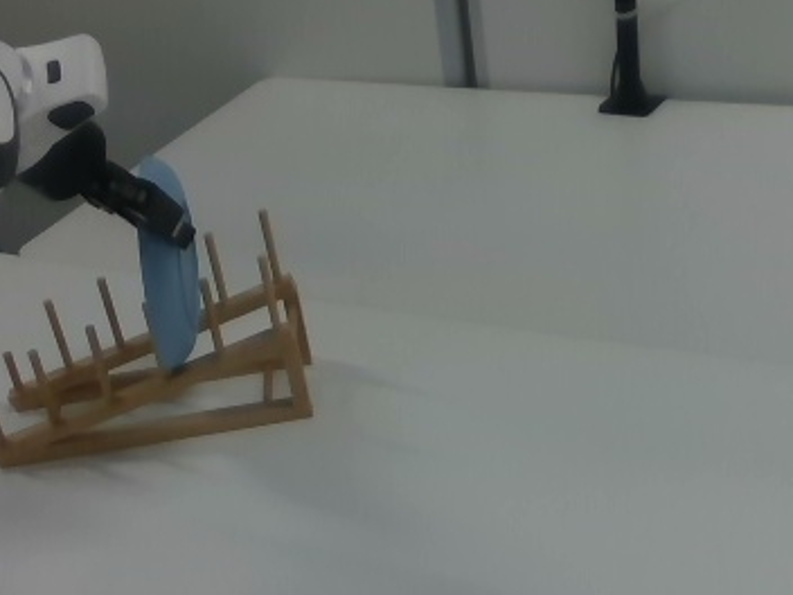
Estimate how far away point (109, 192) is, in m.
1.114
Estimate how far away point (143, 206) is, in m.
1.109
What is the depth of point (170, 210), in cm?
115.0
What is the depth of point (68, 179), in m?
1.087
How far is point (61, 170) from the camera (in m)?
1.079
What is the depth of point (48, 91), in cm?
102.5
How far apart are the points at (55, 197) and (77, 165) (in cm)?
3.8
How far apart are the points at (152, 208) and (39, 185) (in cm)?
9.1
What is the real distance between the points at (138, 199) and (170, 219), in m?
0.049
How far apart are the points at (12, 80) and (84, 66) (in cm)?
5.4
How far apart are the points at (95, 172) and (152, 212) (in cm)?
5.5
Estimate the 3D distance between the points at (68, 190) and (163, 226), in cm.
8.4
